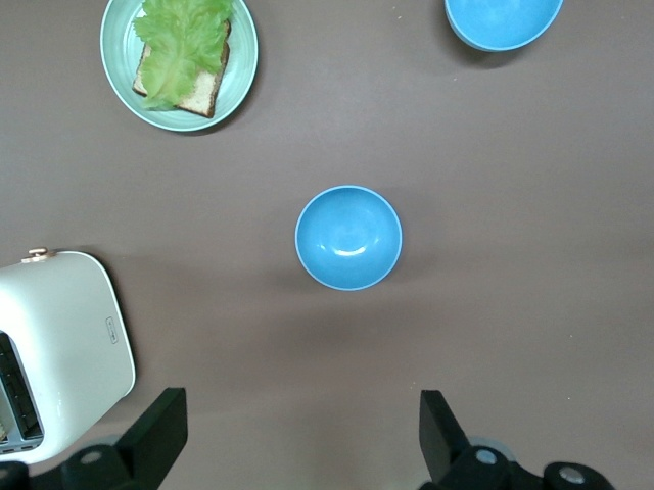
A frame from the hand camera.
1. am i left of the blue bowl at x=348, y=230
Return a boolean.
True
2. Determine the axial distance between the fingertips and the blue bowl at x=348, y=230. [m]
The blue bowl at x=348, y=230 is 0.378 meters ahead.
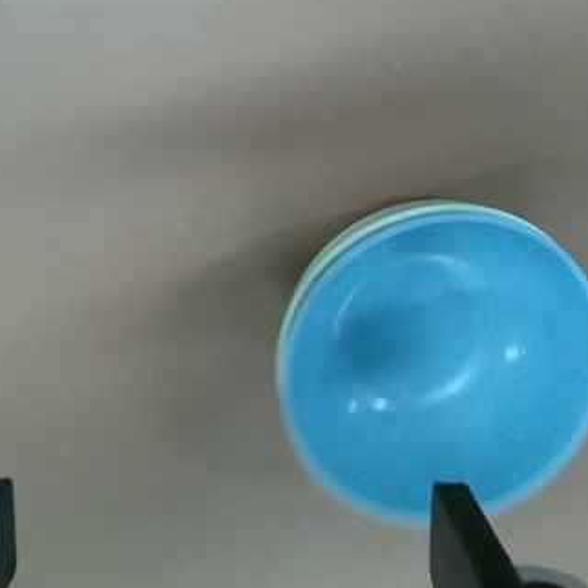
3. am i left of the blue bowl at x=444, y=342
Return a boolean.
True
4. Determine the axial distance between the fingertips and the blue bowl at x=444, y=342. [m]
The blue bowl at x=444, y=342 is 0.172 meters ahead.
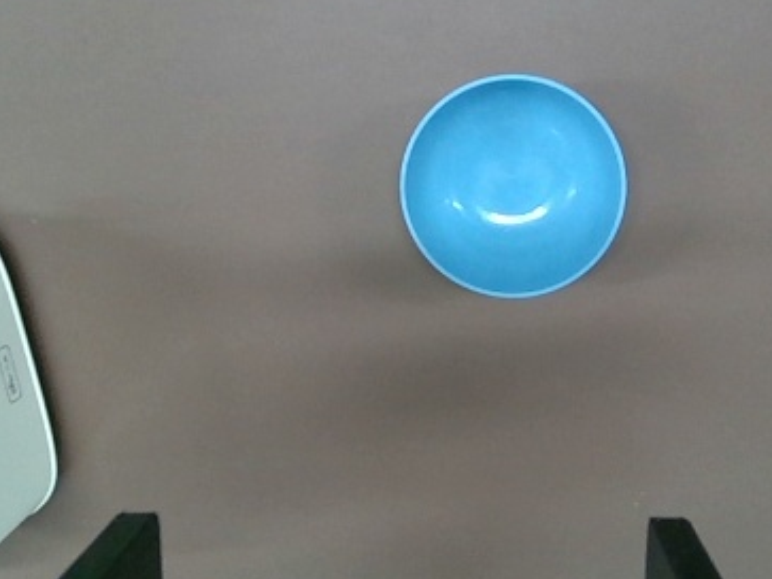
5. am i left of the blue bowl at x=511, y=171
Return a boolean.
True
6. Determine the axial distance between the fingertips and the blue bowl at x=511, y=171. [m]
The blue bowl at x=511, y=171 is 0.370 meters ahead.
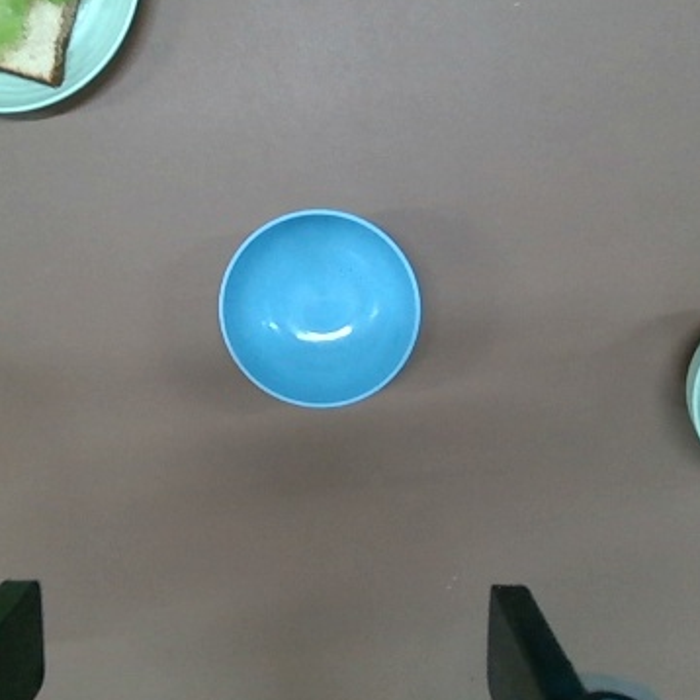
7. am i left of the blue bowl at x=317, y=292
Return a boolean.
True
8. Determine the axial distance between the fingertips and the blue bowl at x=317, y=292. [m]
The blue bowl at x=317, y=292 is 0.384 meters ahead.
